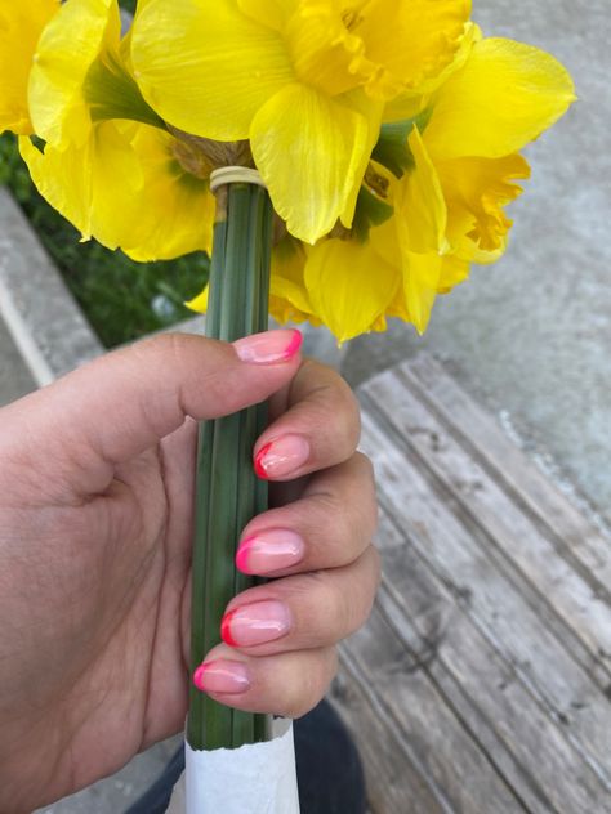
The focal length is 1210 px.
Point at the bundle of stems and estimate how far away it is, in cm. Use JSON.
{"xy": [228, 454], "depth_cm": 23.7}
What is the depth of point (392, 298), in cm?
23.3
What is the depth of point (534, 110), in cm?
21.2
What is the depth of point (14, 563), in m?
0.261
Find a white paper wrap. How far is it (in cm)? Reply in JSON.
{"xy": [240, 779], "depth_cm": 24.3}
